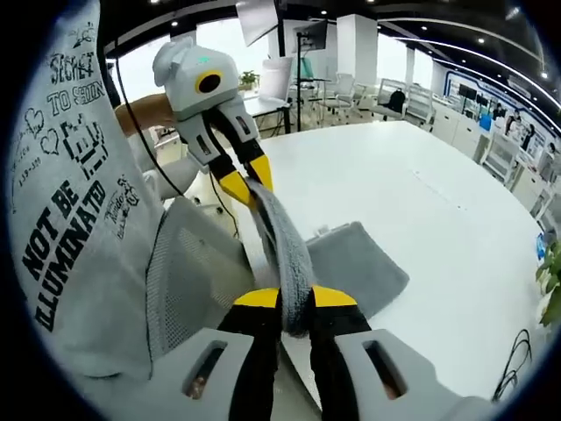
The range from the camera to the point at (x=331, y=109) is 3175 mm.
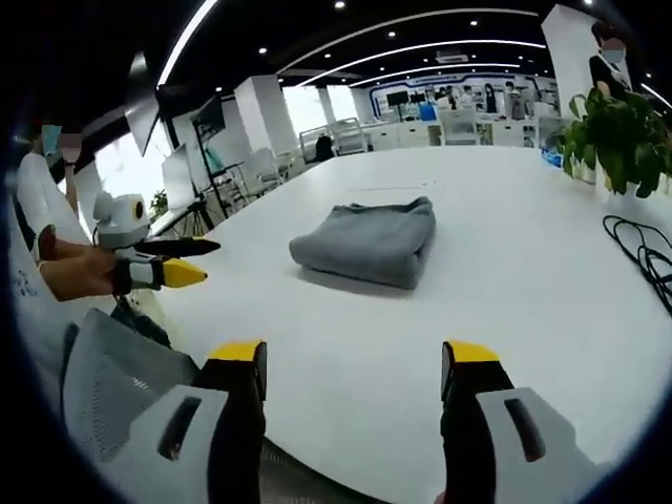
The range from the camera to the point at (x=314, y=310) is 276 mm.
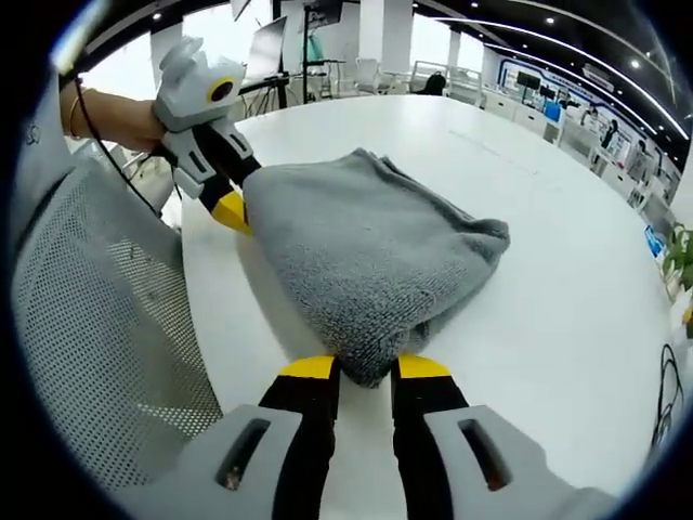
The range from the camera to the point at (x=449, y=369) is 131 mm.
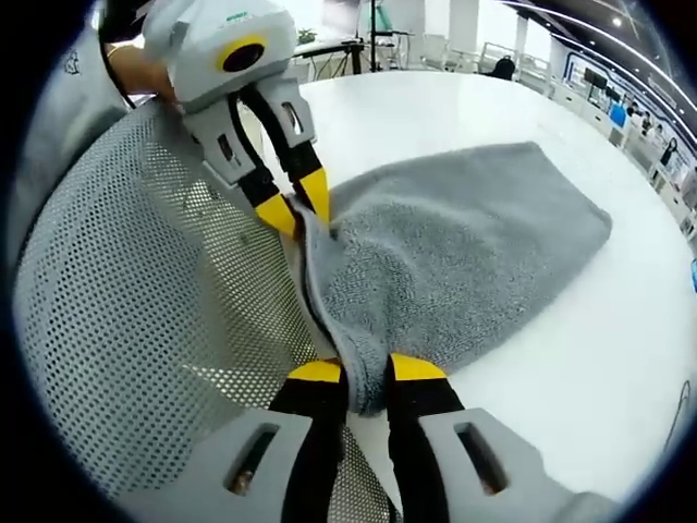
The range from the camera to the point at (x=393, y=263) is 139 mm.
